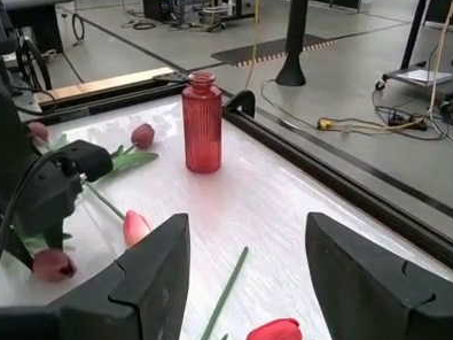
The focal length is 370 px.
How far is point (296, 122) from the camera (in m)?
2.608
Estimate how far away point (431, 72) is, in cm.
298.2
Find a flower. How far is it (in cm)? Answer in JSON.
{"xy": [54, 269], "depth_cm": 35.3}
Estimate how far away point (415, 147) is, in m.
2.311
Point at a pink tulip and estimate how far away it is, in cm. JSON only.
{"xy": [135, 228], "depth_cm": 37.9}
